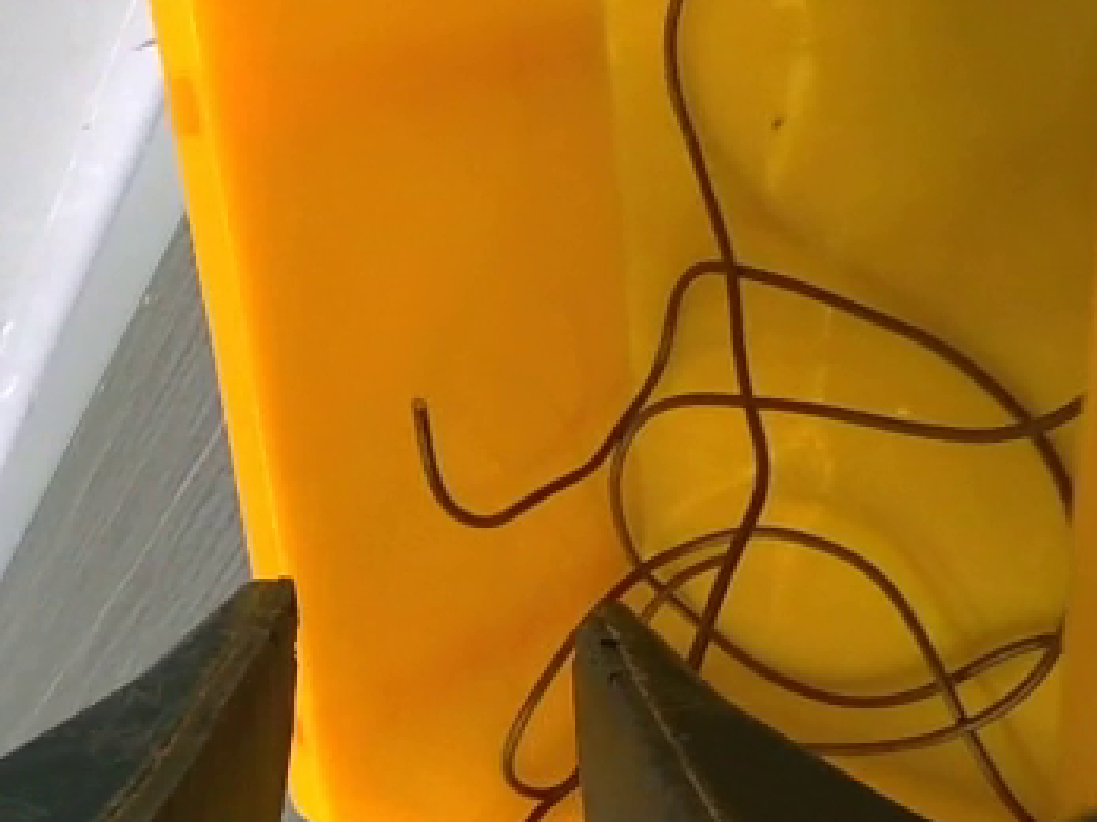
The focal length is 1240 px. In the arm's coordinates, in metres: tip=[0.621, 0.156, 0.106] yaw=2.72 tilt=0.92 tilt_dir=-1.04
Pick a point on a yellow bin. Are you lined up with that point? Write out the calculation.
Yellow bin: at (978, 49)
Where the gripper would land, going straight down: (775, 468)
Error right in the image ≈ 0.022 m
Error up in the image ≈ 0.065 m
Image right, in the arm's axes = (cos(yaw), sin(yaw)) = (cos(2.72), sin(2.72)) = (-0.912, 0.409)
Image up, in the arm's axes = (-sin(yaw), cos(yaw)) = (-0.409, -0.912)
Move = error right × image right + error up × image up = 0.022 × (-0.912, 0.409) + 0.065 × (-0.409, -0.912) = (-0.047, -0.050) m
Goal = tip + move = (0.621, 0.156) + (-0.047, -0.050) = (0.574, 0.106) m
Length of the move = √((-0.047)² + (-0.050)²) = 0.069 m
Lined up (within 0.02 m)? 0.069 ≥ 0.02, so no
